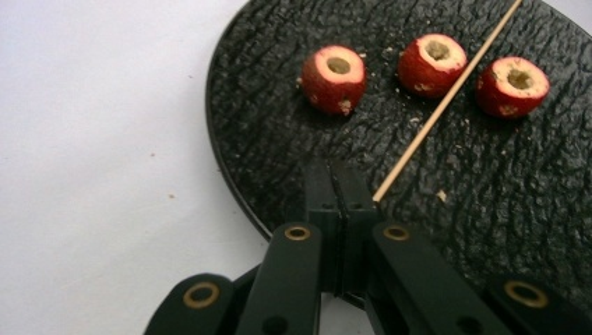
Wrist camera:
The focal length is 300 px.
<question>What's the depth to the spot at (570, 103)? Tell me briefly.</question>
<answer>15.2 cm.</answer>
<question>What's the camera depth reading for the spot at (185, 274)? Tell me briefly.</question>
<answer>11.8 cm or so.</answer>
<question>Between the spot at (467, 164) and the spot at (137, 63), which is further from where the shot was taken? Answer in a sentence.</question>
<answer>That would be the spot at (137, 63).</answer>
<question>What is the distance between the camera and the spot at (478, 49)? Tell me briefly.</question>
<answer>Approximately 17.1 cm.</answer>
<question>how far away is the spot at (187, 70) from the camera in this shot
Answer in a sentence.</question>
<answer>I'd say 16.5 cm.</answer>
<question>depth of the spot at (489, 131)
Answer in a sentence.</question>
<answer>The camera is 14.8 cm from the spot at (489, 131).</answer>
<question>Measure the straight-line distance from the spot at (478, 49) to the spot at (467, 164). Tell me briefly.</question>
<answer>Roughly 7.8 cm.</answer>
